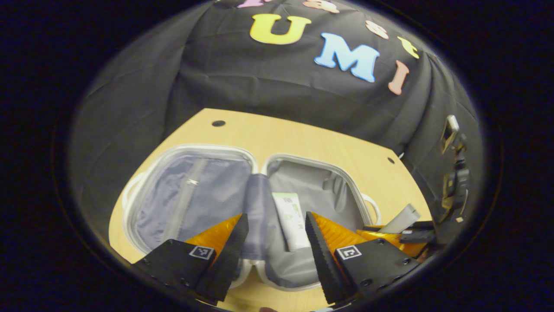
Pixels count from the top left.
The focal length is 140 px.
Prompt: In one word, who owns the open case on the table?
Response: Unknown

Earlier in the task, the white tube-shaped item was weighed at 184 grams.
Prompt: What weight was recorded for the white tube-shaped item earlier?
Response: 184 grams

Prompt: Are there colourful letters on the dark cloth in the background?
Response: Yes, there are colourful letters on the dark cloth.

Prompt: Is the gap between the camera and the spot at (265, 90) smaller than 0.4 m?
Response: no

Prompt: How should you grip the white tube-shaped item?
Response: Grip it gently around its middle so that you don't squeeze it too hard.

